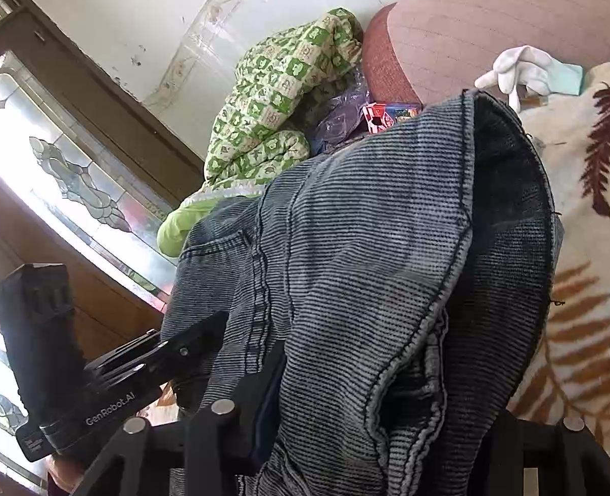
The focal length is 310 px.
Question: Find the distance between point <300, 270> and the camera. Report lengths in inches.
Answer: 4.4in.

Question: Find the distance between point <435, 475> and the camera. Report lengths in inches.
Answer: 2.2in.

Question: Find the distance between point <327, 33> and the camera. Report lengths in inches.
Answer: 20.4in.

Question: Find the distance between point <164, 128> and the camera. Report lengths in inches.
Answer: 45.1in.

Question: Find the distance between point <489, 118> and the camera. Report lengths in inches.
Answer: 3.1in.

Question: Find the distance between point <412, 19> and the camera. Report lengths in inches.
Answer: 14.8in.

